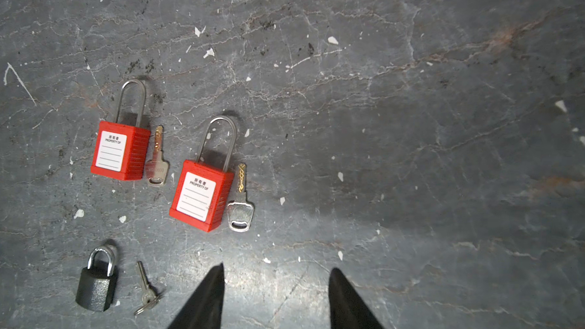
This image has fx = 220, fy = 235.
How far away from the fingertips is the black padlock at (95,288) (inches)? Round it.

Approx. 8 inches

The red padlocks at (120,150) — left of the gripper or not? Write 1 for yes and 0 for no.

1

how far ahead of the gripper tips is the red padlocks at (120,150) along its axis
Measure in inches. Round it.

Approx. 4 inches

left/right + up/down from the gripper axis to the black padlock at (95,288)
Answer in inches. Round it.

6 inches left and 4 inches down

